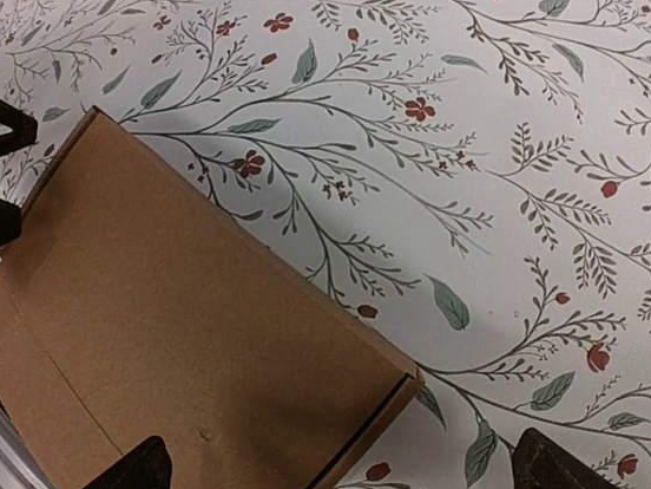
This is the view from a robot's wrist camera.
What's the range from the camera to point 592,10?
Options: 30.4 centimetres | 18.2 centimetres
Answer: 18.2 centimetres
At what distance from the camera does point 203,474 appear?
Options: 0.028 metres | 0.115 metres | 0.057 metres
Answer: 0.115 metres
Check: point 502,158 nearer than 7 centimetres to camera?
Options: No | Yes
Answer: No
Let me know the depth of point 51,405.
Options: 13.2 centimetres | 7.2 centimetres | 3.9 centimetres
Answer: 13.2 centimetres
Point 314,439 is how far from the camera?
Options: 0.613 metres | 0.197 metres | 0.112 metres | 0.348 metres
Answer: 0.112 metres
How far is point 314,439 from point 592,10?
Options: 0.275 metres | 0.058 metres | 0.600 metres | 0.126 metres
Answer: 0.275 metres
